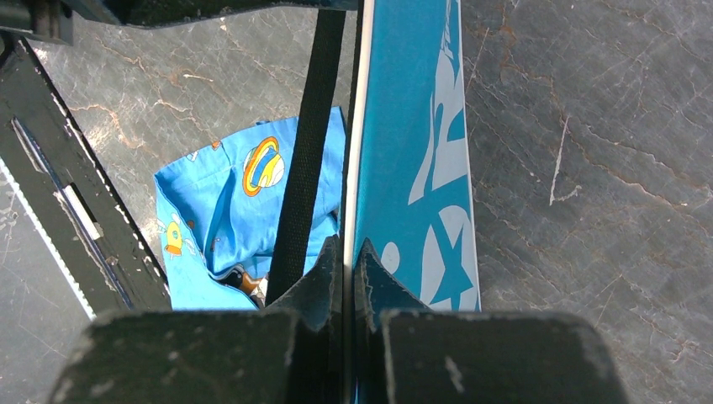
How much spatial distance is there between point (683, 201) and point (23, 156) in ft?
2.128

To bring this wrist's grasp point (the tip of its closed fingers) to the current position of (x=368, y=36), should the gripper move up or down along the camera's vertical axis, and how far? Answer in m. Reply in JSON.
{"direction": "up", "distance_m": 0.068}

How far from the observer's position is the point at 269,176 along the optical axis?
1.087 ft

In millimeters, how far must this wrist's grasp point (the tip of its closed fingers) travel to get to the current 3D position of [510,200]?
190

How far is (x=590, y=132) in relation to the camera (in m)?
0.268

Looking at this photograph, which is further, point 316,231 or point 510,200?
point 316,231

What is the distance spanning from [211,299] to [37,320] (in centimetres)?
28.9

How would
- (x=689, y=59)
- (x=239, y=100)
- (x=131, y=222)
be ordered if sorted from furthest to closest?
(x=131, y=222) → (x=239, y=100) → (x=689, y=59)

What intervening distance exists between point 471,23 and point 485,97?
0.057m

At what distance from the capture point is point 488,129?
0.940ft

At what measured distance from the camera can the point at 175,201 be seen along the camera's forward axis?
36.7 cm

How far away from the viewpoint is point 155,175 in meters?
0.361

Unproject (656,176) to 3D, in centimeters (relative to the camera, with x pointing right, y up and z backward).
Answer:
(21.8, 1.9, -26.1)

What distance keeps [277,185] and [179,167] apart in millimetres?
110

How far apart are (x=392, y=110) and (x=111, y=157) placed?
385mm

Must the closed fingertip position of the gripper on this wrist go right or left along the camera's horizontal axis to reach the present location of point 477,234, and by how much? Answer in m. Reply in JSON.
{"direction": "right", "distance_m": 0.104}

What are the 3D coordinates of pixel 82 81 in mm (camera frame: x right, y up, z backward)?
(-293, 131, -388)

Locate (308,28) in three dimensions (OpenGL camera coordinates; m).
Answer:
(-0.039, 0.151, -0.313)

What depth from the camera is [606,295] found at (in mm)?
282

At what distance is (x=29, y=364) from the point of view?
1.563ft

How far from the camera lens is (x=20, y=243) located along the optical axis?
17.59 inches

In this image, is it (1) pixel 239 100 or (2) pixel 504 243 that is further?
(1) pixel 239 100

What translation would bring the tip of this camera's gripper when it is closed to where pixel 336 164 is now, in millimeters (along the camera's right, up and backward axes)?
(-14, 51, -169)

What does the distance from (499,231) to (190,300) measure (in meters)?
0.305

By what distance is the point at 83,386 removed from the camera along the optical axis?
0.030 meters

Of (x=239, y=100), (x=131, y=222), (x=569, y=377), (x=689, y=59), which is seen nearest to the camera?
(x=569, y=377)

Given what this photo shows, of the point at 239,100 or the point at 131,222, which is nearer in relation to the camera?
the point at 239,100
